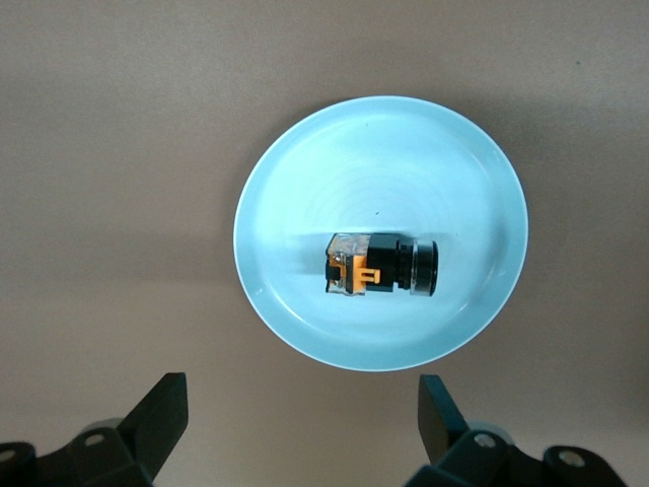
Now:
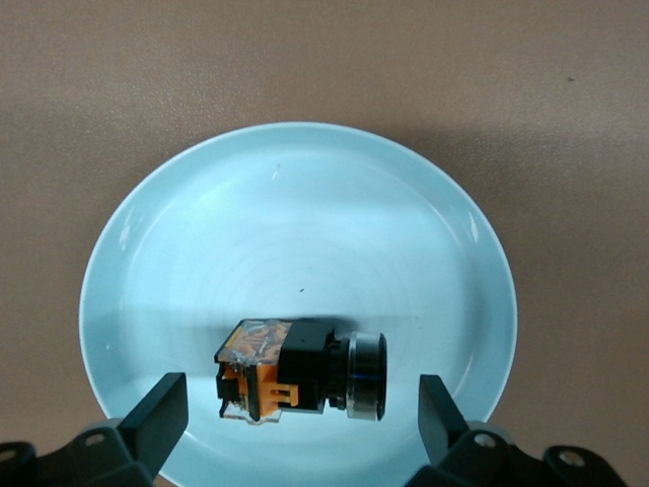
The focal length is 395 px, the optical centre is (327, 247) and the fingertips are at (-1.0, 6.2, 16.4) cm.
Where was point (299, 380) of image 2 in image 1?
[380, 266]
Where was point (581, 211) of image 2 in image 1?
[581, 160]
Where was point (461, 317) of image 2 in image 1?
[488, 235]
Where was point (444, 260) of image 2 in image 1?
[478, 193]
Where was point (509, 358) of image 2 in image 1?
[519, 267]
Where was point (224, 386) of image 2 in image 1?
[330, 270]
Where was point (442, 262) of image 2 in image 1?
[477, 195]
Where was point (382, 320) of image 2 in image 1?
[432, 235]
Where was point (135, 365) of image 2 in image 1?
[263, 263]
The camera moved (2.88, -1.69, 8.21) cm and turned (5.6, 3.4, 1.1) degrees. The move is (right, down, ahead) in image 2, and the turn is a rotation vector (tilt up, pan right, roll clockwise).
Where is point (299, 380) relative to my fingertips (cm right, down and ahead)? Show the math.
Same point in image 1: (380, 266)
Lens distortion: small
Without the rotation = (380, 266) rotated by (-5.6, -3.4, -1.1) degrees = (357, 304)
Parallax in y = 304 - 380 = -76 px
Pixels from centre = 304 - 247 = 57 px
Depth = (focal length * move down - pixels from centre * move ahead) / parallax = (395 * (-1.69) - 57 * 8.21) / (-76) = (-667.55 - 467.97) / (-76) = -1135.52 / (-76) = 14.9 cm
Right of the camera = (x - centre x) * depth / focal length = (299 - 327) * 14.9 / 395 = -1.1 cm
Down from the camera = (y - centre y) * depth / focal length = (380 - 247) * 14.9 / 395 = 5.0 cm
From the fingertips = (right, down, depth) - fingertips = (-1.1, 5.0, 14.9) - (-1.0, 6.2, 16.4) = (-0.1, -1.2, -1.5) cm
If I closed now, would that point be between the fingertips? maybe
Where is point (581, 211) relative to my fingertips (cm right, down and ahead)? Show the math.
Same point in image 1: (581, 160)
Lens distortion: small
Without the rotation = (581, 160) rotated by (-5.6, -3.4, -1.1) degrees = (544, 198)
Parallax in x = 544 - 581 = -37 px
Pixels from centre = 544 - 327 = 217 px
Depth = (focal length * move right - pixels from centre * move ahead) / parallax = (395 * 2.88 - 217 * 8.21) / (-37) = (1137.6 - 1781.57) / (-37) = -643.97 / (-37) = 17.4 cm
Right of the camera ~ 11.4 cm
Down from the camera ~ -1.6 cm
From the fingertips = (right, down, depth) - fingertips = (11.4, -1.6, 17.4) - (-1.0, 6.2, 16.4) = (12.4, -7.8, 1.0) cm
If I closed now, would that point be between the fingertips? no
